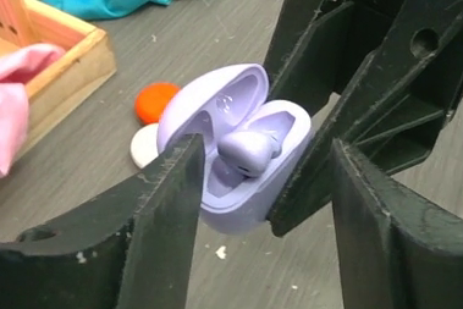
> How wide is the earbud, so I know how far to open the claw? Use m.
0.015 m
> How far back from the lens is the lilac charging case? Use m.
0.153 m
